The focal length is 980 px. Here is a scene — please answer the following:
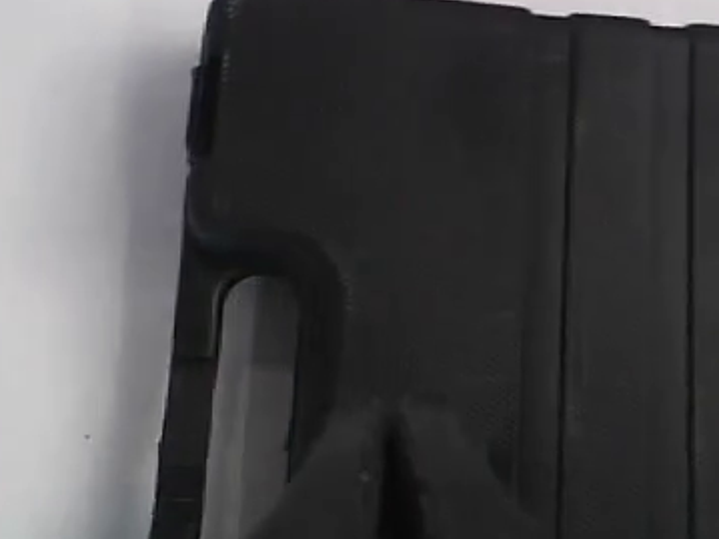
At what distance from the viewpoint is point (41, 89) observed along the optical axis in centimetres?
34.1

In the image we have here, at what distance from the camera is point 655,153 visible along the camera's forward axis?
11.70 inches

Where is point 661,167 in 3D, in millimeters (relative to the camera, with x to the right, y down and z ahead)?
(92, -31, 297)

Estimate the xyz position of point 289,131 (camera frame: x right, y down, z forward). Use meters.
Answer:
(-0.020, -0.040, 0.287)

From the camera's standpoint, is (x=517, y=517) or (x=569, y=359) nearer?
(x=517, y=517)

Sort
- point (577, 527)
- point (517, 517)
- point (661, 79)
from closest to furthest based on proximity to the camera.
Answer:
point (517, 517), point (577, 527), point (661, 79)

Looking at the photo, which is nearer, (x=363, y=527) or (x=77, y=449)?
(x=363, y=527)

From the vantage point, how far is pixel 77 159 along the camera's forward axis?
0.339 meters

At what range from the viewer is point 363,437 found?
10.4 cm

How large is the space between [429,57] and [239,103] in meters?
0.059

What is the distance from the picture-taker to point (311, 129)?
0.288 metres

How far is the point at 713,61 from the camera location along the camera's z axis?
0.303m

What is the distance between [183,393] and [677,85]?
17.7cm

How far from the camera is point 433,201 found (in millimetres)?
288

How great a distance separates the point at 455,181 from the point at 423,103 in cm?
2.5

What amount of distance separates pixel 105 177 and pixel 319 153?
91 millimetres

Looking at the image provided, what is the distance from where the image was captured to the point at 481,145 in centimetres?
29.2

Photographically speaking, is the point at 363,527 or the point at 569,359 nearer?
the point at 363,527

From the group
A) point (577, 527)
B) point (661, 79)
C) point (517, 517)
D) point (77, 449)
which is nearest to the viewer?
point (517, 517)

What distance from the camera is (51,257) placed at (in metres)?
0.334

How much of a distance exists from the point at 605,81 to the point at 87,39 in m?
0.177

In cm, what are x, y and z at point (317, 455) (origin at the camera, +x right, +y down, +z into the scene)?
(-0.4, 1.9, 10.0)

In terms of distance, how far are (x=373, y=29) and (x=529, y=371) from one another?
11.2 cm
